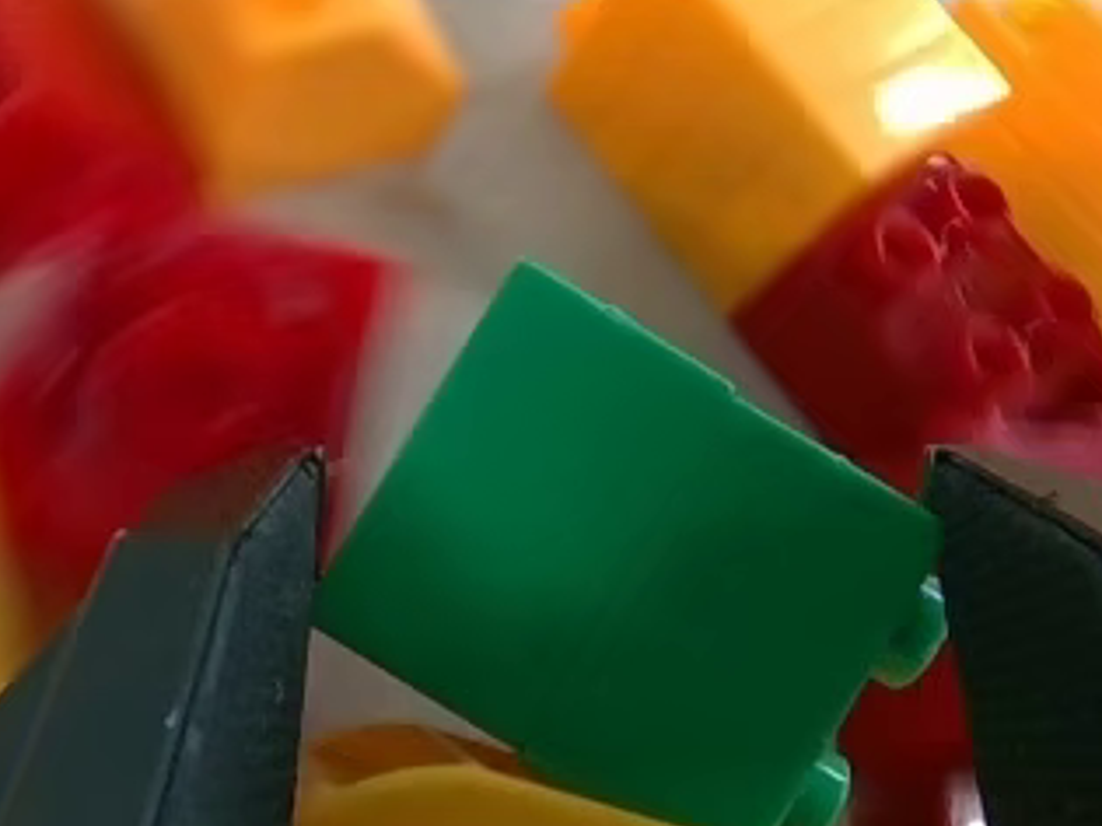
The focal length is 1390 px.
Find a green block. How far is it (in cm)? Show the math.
Location: (631, 575)
Edges: (411, 438), (845, 708)
Size in the image = √((845 - 411)² + (708 - 438)²) = 511 px
Actual size ≈ 3.7 cm
Depth = focal length × actual size / size in the image = 1390 × 3.7 / 511 = 10.1 cm
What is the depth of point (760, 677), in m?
0.100
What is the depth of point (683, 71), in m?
0.156
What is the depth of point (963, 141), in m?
0.169
